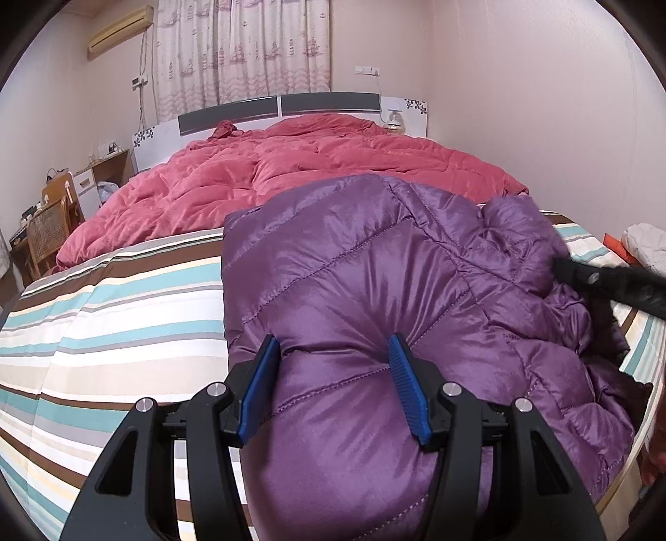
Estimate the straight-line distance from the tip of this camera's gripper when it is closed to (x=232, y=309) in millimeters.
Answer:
63

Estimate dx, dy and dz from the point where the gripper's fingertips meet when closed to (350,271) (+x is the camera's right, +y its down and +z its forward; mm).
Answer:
(10, -39, 1)

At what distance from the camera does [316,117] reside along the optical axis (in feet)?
5.510

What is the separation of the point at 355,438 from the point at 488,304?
9.3 cm

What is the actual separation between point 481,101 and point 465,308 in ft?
7.069

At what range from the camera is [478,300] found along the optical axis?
118mm

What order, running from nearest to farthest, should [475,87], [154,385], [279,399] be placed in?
[279,399]
[154,385]
[475,87]

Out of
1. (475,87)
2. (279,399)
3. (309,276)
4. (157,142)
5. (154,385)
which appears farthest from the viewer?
(157,142)

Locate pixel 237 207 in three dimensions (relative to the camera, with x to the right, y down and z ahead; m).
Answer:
(-0.203, -0.157, 0.515)

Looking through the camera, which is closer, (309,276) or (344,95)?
(309,276)

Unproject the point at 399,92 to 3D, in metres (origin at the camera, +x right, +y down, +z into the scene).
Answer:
(0.672, -1.826, 1.935)

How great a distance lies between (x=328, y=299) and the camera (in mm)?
124

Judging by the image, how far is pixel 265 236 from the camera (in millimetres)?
166

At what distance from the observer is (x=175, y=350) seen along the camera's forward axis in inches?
7.57

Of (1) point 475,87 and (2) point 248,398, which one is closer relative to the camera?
(2) point 248,398

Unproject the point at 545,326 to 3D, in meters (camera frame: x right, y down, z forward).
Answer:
(0.118, 0.026, 0.102)

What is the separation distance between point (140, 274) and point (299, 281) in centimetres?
28.8

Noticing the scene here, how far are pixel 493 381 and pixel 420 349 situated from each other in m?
0.039

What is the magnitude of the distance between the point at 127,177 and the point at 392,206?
2.735 meters

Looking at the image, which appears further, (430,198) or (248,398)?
(430,198)

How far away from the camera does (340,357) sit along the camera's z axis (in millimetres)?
107

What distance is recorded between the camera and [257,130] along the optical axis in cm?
161.7

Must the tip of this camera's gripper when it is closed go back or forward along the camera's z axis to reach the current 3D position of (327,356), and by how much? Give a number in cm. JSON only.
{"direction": "back", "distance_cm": 2.4}

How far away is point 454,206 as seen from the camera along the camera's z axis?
0.521 feet

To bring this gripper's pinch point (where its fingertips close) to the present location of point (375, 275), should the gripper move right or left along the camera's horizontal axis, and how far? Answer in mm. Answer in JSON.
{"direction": "right", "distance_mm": 23}

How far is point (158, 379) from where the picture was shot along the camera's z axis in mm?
166
